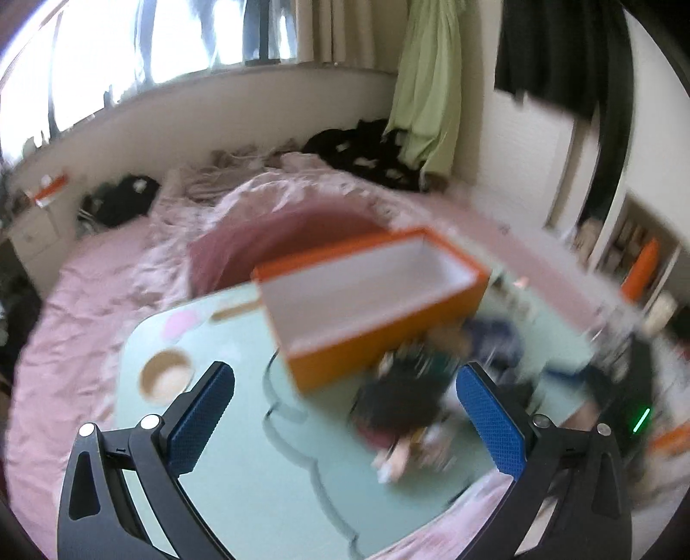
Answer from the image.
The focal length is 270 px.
**Which is closer: the black case at (397, 405), the orange box at (371, 302)?**
black case

**depth check: the surface at (456, 140) vs the surface at (323, 324), which is farther**
surface at (456, 140)

**Report the depth value at the surface at (364, 442). Give it in centimetres. Just the number.**
19.5

**Tell me the distance between the camera and the surface at (318, 264). Give it in centimetres. Just the number.**
31.2

**Tell me the distance from the viewpoint to the surface at (354, 479). Give it in centimetres. Just the number.**
17.0

